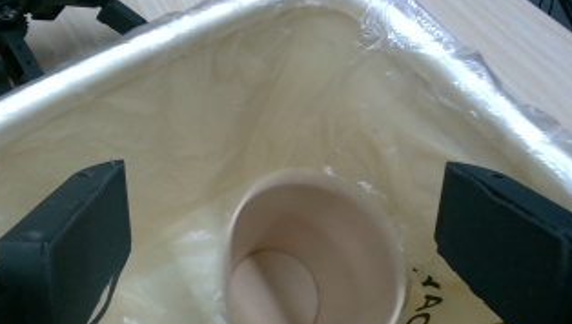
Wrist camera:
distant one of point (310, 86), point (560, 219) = point (310, 86)
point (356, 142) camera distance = 18.5 centimetres
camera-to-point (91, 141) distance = 13.5 centimetres
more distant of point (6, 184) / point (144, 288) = point (144, 288)
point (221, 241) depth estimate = 24.0 centimetres
